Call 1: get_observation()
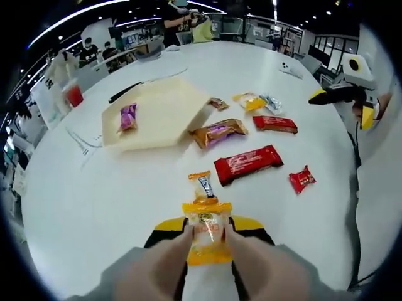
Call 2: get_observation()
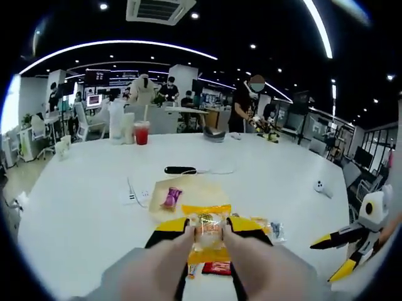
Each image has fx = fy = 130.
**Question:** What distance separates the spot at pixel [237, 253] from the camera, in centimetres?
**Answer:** Around 6.6 cm.

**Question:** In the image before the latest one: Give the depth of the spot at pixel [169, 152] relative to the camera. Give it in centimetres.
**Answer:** Around 18.6 cm.

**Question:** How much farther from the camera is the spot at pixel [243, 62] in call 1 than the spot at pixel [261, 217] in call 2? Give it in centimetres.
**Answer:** 16.3 cm.

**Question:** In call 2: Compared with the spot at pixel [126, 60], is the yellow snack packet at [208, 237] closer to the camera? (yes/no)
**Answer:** Yes.

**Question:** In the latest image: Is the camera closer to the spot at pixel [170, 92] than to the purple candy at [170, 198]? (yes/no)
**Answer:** No.

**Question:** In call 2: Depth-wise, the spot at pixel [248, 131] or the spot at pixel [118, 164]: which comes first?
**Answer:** The spot at pixel [118, 164].

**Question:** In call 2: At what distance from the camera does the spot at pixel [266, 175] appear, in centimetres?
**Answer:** Around 57.1 cm.

